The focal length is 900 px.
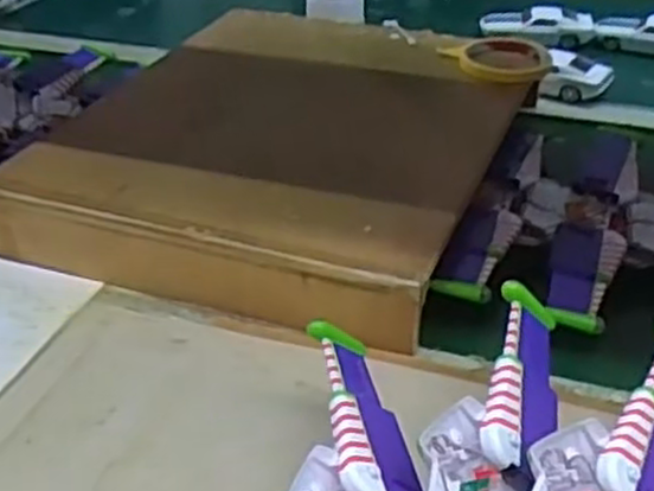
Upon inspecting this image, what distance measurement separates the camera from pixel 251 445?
52.9cm

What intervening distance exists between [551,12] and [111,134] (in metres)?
0.56

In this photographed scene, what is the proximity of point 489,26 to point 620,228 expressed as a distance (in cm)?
44.9

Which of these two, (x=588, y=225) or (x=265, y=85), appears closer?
(x=588, y=225)

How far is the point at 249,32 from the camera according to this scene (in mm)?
969

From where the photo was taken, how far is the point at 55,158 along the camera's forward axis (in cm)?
71.0

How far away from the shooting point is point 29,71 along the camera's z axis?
3.188 ft

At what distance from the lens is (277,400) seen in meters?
0.56

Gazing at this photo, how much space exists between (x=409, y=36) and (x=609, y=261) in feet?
1.25

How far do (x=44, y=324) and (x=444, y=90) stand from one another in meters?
0.39

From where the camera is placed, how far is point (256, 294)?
0.63 meters

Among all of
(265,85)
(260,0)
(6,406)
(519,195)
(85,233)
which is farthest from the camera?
(260,0)

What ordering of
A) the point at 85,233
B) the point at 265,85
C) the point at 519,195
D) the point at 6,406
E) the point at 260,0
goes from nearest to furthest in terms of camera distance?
the point at 6,406 → the point at 85,233 → the point at 519,195 → the point at 265,85 → the point at 260,0

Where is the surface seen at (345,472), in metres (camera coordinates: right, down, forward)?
(0.009, 0.109, 0.429)

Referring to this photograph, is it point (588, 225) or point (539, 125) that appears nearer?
point (588, 225)

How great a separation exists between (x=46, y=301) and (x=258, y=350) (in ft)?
0.56

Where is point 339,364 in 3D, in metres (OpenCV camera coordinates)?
(0.007, 0.066, 0.494)

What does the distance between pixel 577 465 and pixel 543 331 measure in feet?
0.35

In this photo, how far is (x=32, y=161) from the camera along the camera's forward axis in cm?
70.4

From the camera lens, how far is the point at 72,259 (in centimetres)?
67.7

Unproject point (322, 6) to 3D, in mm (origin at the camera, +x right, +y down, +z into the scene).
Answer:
(-5, -264, 1000)

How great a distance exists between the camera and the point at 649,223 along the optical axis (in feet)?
2.31
